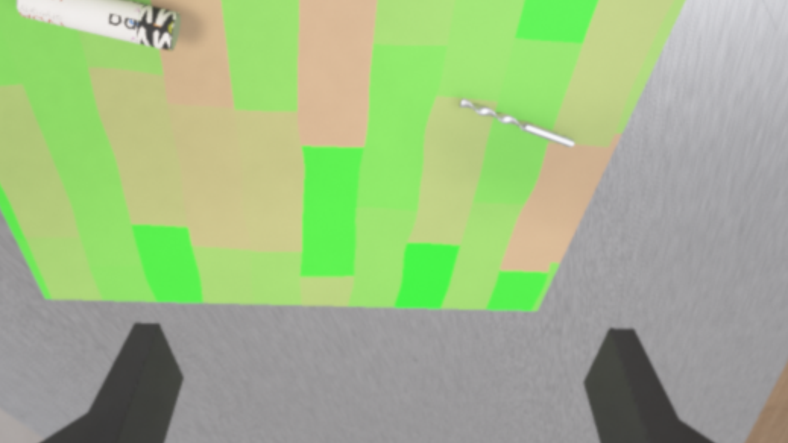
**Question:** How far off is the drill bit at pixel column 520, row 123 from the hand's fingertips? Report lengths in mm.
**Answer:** About 146 mm

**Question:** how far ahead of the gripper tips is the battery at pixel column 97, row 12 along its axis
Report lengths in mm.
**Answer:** About 112 mm

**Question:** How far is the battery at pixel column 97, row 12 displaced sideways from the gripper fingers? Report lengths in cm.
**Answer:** Left by 9.9 cm

